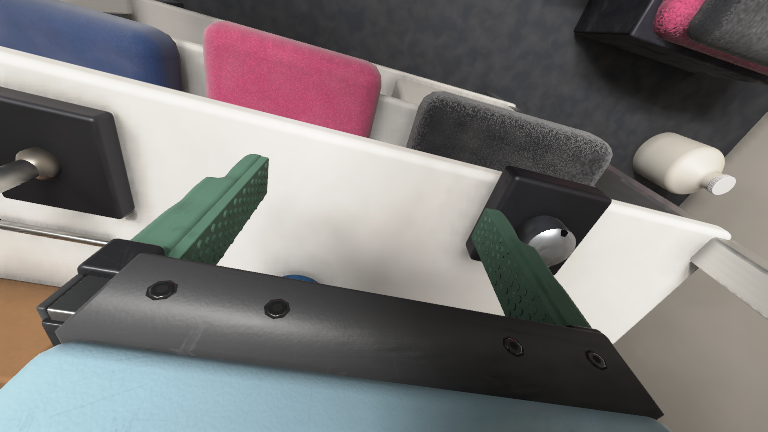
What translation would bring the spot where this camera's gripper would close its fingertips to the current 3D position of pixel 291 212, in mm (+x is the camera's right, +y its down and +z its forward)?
(-92, 5, 151)

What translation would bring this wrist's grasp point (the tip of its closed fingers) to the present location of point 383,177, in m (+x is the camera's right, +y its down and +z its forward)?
(0.002, -0.029, 0.130)

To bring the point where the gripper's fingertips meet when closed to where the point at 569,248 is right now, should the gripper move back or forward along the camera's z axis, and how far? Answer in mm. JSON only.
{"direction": "forward", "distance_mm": 105}

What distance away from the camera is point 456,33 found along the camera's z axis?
3.128 ft

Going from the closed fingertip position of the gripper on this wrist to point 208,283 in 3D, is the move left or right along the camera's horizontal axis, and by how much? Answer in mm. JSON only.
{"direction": "left", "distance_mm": 32}

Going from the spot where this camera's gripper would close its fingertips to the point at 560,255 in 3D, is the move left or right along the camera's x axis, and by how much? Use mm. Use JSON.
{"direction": "right", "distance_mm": 160}

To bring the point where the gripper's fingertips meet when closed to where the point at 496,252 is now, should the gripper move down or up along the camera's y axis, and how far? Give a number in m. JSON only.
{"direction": "down", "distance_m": 0.025}

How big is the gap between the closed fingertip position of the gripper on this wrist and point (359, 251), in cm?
18.8

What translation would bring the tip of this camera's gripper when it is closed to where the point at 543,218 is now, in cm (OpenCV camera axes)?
(14.7, 1.0, 11.4)

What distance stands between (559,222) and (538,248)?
32 mm

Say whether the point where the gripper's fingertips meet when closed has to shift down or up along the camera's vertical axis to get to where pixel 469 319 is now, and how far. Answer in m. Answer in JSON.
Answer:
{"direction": "down", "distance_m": 0.032}

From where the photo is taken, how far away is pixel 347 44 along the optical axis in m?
0.969

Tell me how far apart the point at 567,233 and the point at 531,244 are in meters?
0.029

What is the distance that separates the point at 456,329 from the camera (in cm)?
6.4

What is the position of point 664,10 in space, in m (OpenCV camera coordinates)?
(0.645, -0.472, 0.677)

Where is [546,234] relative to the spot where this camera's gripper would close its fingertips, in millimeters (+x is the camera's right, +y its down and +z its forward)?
(142, 24, 101)

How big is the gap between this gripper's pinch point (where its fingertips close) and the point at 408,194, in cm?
14.3

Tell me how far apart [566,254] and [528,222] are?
41 mm

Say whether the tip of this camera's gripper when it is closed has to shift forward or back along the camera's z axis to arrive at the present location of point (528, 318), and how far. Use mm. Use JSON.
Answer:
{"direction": "back", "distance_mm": 48}

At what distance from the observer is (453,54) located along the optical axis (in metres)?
0.986
